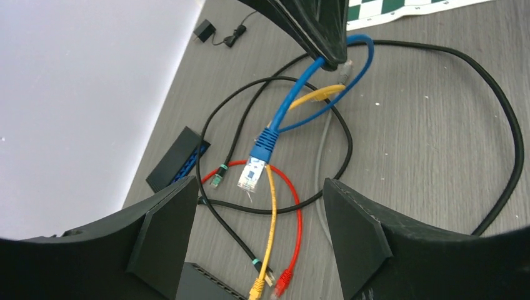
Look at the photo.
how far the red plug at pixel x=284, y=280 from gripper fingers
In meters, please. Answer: 0.249
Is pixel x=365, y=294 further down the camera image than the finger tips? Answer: yes
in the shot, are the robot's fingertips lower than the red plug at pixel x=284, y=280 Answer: no
